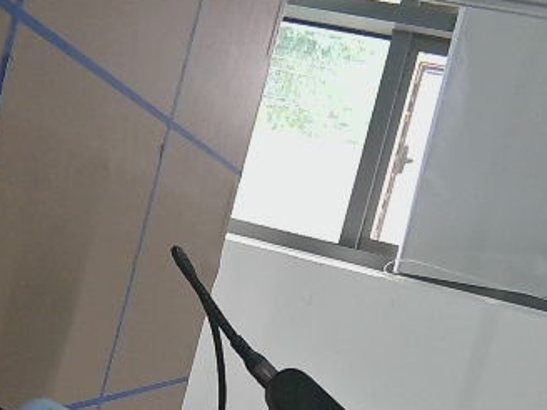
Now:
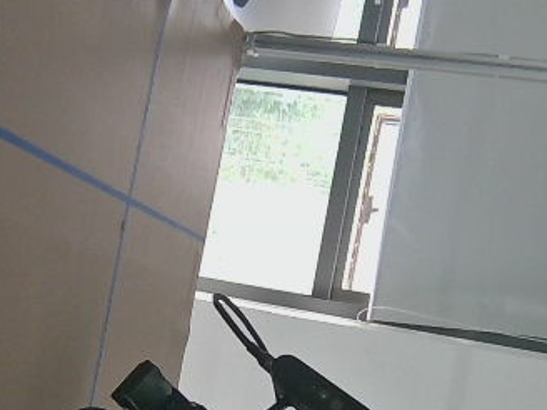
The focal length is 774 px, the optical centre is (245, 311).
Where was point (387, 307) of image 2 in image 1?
[415, 261]
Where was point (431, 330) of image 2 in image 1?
[458, 287]
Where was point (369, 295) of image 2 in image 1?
[397, 247]
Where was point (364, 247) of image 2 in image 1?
[395, 198]
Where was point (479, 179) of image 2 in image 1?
[521, 134]
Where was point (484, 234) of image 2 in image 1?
[521, 192]
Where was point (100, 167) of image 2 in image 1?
[144, 84]
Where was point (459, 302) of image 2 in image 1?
[489, 260]
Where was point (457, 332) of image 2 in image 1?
[485, 291]
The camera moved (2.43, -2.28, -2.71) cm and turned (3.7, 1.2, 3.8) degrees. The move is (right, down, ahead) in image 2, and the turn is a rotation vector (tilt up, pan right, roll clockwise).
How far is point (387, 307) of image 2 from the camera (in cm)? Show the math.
Same point in image 1: (415, 261)
Lens distortion: small
With the camera's turn undone = (415, 261) rotated by (-3.7, -1.2, -3.8) degrees = (396, 301)
Parallax in x = 396 - 387 = 9 px, too small to triangulate
Depth by eye ≈ 273.8 cm
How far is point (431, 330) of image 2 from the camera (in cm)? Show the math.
Same point in image 1: (458, 287)
Lens distortion: small
With the camera's turn undone = (458, 287) rotated by (-3.7, -1.2, -3.8) degrees = (440, 324)
Parallax in x = 440 - 431 = 9 px, too small to triangulate
Depth by eye ≈ 270.1 cm
